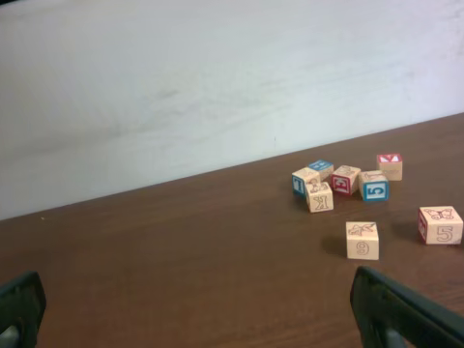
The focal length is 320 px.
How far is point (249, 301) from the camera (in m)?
0.323
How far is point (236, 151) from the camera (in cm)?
64.7
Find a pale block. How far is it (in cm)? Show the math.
Position in the image: (441, 222)
Edges: (441, 207), (441, 244)
Apparent span = 244 − 207 = 37 px
Actual span ≈ 3.9 cm
Distance = focal length × actual span / apparent span = 320 × 3.9 / 37 = 33.7 cm
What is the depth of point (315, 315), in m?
0.290
